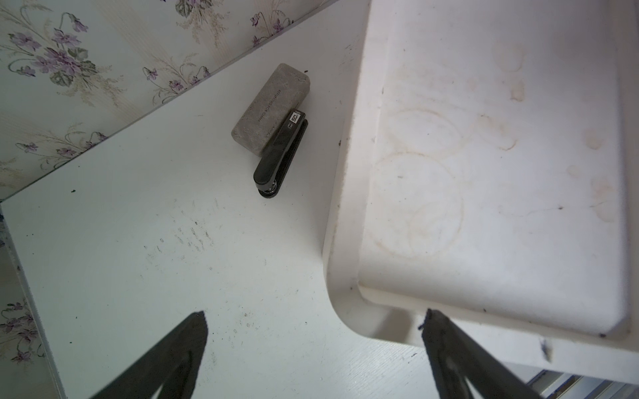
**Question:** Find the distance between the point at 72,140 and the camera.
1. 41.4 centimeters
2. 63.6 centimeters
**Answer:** 1

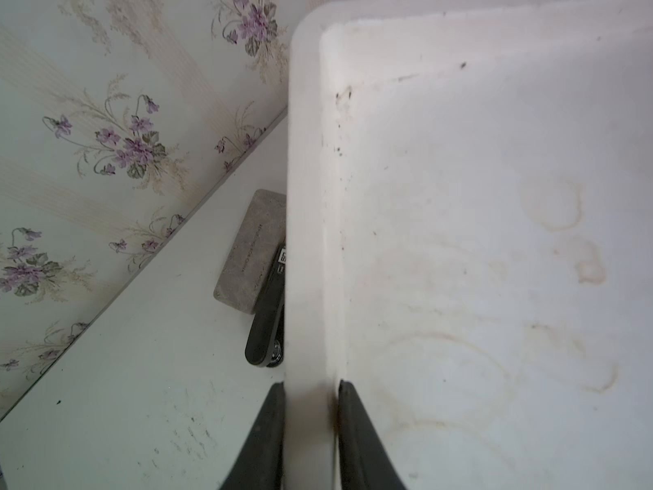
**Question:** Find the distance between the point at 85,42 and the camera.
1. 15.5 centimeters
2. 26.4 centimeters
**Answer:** 2

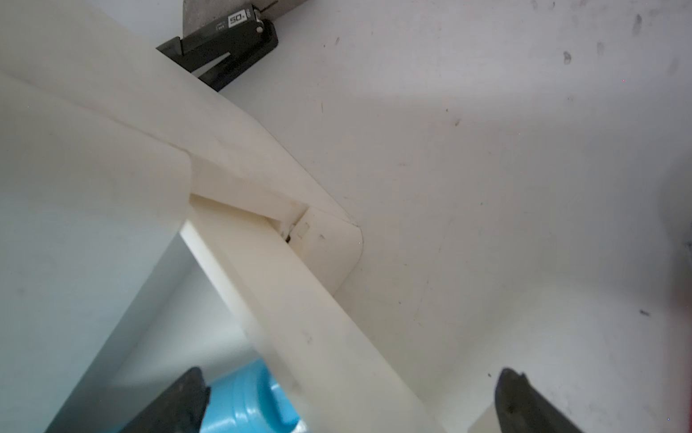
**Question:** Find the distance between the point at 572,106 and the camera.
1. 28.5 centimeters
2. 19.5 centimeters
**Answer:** 2

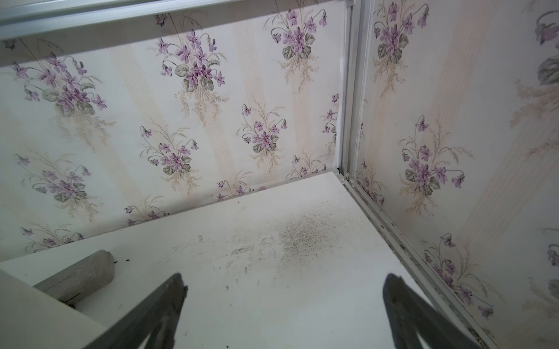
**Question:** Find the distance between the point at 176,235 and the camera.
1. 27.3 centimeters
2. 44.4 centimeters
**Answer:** 2

